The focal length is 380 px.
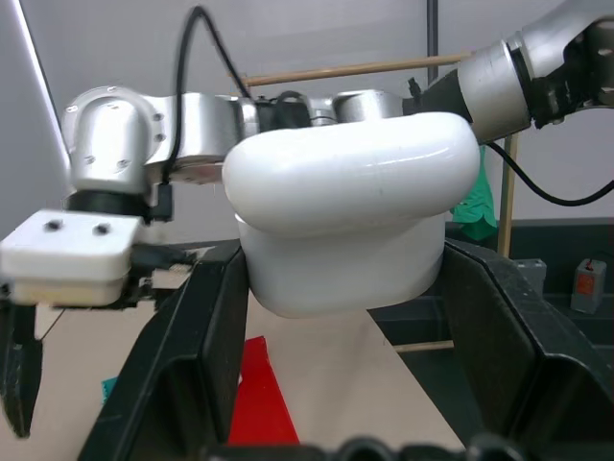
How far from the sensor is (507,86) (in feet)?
0.849

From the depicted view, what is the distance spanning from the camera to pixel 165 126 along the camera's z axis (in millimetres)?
254

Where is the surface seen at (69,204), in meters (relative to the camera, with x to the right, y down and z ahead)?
(-0.144, -0.017, 0.226)

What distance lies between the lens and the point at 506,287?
7.0cm

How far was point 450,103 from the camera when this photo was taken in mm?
280

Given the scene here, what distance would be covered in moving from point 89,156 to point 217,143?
0.256 ft

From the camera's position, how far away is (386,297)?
94 mm

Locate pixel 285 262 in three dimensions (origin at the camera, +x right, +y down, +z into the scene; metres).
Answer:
(-0.005, 0.007, 0.089)

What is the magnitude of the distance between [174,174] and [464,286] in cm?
23.8

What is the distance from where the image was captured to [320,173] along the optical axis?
70 mm

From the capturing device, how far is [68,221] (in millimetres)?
197

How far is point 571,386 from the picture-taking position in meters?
0.058

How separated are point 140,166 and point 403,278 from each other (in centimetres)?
20.8

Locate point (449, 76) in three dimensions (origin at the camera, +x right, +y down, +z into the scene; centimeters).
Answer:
(10.9, -11.9, 28.8)

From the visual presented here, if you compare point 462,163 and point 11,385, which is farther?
point 11,385

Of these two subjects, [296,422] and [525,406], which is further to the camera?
[296,422]

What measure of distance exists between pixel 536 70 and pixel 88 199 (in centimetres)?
29.7

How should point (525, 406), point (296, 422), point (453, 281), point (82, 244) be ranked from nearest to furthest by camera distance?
point (525, 406), point (453, 281), point (82, 244), point (296, 422)

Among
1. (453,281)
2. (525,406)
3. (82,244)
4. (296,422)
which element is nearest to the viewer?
(525,406)

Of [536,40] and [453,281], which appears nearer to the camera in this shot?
[453,281]

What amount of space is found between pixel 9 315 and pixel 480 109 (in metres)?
0.319

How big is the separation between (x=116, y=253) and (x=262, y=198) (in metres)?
0.142

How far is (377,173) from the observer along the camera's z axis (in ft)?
0.232
